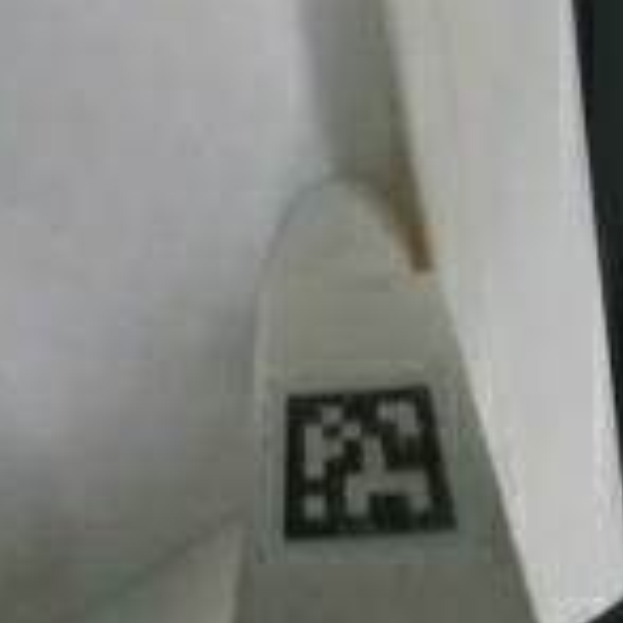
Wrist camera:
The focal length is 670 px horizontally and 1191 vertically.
**Question:** I want to know how far the spot at (x=61, y=23) is from the spot at (x=519, y=201). Measure in mm. Just the number.
**Answer:** 88

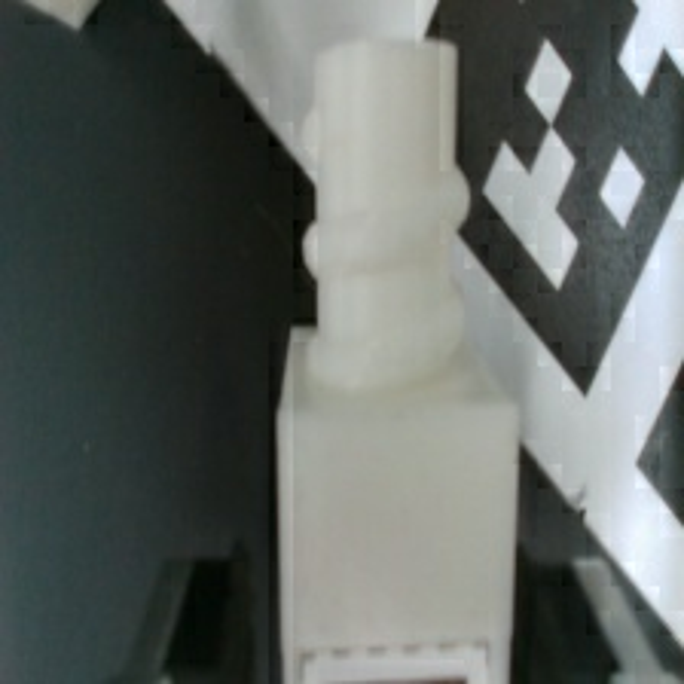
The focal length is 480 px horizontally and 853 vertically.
**Question:** I want to know how far the dark table @ (x=123, y=306) is from the spot at (x=224, y=93). Measure in mm. Just the number.
**Answer:** 28

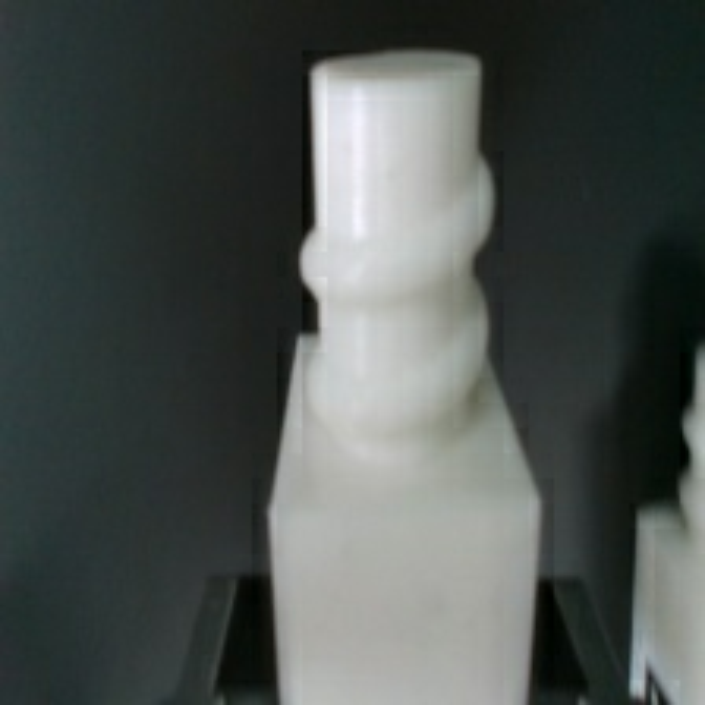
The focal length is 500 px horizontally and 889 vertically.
**Question:** I want to know how far the spot at (x=602, y=136) is from the spot at (x=262, y=332). Measure in mm. Just the number.
**Answer:** 111

